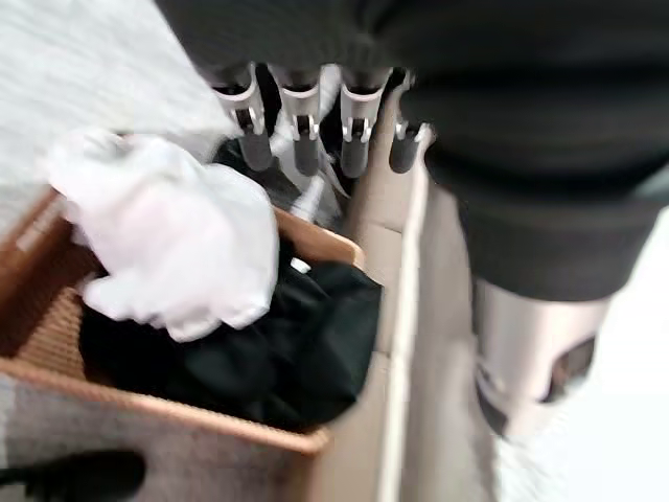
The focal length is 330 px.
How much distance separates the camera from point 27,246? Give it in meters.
0.332 m
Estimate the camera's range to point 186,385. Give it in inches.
14.9 in
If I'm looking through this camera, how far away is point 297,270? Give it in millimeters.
459 mm
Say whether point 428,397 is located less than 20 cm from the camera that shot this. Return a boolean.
false
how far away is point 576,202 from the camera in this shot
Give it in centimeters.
5.9 cm
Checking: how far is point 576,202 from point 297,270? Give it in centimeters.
41.4 cm
